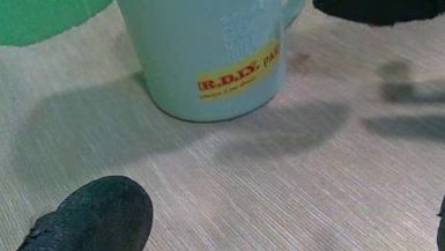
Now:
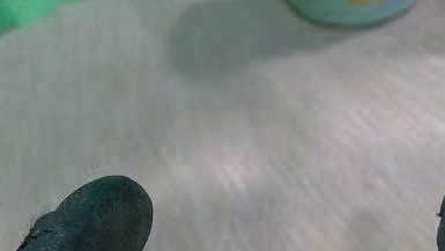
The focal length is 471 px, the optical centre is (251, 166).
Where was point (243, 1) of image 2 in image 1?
[102, 93]
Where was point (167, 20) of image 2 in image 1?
[19, 115]
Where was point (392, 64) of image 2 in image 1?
[248, 165]
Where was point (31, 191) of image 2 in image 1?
out of view
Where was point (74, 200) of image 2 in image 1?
on the gripper
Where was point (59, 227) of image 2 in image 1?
on the gripper
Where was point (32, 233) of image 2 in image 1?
on the gripper
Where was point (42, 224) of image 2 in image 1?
on the gripper
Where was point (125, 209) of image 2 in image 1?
on the gripper
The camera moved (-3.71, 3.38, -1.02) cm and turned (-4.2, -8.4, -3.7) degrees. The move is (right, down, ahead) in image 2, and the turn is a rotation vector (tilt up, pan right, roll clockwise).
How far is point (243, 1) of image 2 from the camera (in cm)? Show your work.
In image 1: (102, 93)
Lens distortion: small
Without the rotation = (102, 93) rotated by (4.2, 8.4, 3.7) degrees = (179, 53)
Parallax in x = 179 - 243 = -64 px
Pixels from centre = 179 - 251 = -72 px
Depth = (focal length × move right - pixels from centre × move ahead) / parallax = (471 × (-3.71) - (-72) × (-1.02)) / (-64) = (-1747.41 - 73.44) / (-64) = -1820.85 / (-64) = 28.5 cm
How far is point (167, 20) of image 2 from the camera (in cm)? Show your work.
In image 1: (19, 115)
Lens distortion: small
Without the rotation = (19, 115) rotated by (4.2, 8.4, 3.7) degrees = (102, 72)
Parallax in x = 102 - 167 = -65 px
Pixels from centre = 102 - 251 = -149 px
Depth = (focal length × move right - pixels from centre × move ahead) / parallax = (471 × (-3.71) - (-149) × (-1.02)) / (-65) = (-1747.41 - 151.98) / (-65) = -1899.39 / (-65) = 29.2 cm
